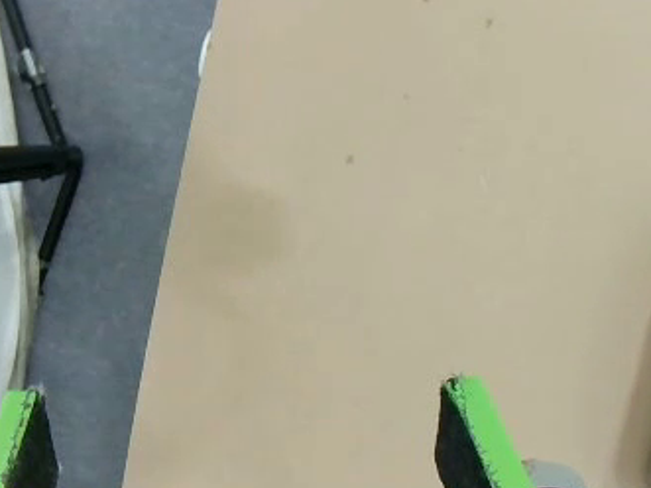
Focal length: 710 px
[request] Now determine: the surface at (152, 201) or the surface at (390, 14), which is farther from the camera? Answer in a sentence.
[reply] That would be the surface at (152, 201).
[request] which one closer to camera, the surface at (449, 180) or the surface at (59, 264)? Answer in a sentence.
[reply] The surface at (449, 180) is closer to the camera.
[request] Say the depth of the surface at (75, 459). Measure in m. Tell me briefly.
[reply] Close to 1.39 m.
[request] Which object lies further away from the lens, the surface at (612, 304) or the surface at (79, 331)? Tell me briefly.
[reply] The surface at (79, 331), by depth.
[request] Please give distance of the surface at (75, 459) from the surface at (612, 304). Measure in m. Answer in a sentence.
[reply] It comes to 1.30 m.
